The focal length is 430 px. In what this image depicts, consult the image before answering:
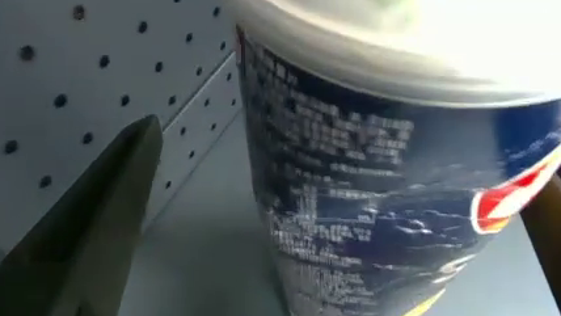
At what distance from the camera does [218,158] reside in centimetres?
30.3

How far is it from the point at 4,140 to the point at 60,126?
0.03 m

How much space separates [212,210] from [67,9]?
141mm

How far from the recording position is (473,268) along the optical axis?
0.24 metres

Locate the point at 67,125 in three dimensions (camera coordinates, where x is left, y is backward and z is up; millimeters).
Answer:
(97, -202, 15)

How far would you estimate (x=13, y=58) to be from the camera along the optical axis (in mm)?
169

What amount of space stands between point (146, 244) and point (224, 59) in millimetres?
132

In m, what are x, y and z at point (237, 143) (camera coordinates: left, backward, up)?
(0.030, -0.311, 0.010)

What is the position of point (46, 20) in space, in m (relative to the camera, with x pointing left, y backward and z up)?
(0.093, -0.176, 0.055)

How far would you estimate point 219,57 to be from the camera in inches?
11.51

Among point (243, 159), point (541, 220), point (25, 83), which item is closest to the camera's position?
point (541, 220)

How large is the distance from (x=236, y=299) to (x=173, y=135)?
10.5 cm

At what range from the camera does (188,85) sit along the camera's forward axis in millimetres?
271

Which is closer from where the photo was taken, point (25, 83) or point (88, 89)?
point (25, 83)

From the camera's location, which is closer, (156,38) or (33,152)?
(33,152)

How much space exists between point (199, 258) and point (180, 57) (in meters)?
0.12

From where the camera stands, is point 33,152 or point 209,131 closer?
point 33,152

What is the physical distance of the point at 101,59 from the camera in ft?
0.68

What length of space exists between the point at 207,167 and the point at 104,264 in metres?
0.21

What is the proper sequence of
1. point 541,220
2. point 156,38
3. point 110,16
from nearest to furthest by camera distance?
point 541,220 → point 110,16 → point 156,38

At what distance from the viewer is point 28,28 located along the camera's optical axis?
0.559 ft

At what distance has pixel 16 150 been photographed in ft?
0.60

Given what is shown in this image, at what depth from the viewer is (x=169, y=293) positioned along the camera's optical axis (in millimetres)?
246
